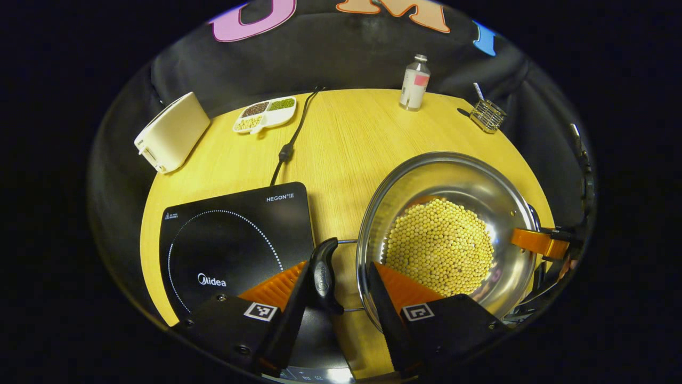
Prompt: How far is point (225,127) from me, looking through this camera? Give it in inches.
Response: 14.5 inches

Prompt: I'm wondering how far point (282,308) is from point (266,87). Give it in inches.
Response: 22.7 inches

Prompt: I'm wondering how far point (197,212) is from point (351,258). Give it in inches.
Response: 8.8 inches

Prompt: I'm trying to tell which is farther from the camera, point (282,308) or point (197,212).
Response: point (197,212)

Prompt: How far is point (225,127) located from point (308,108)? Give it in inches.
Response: 9.7 inches

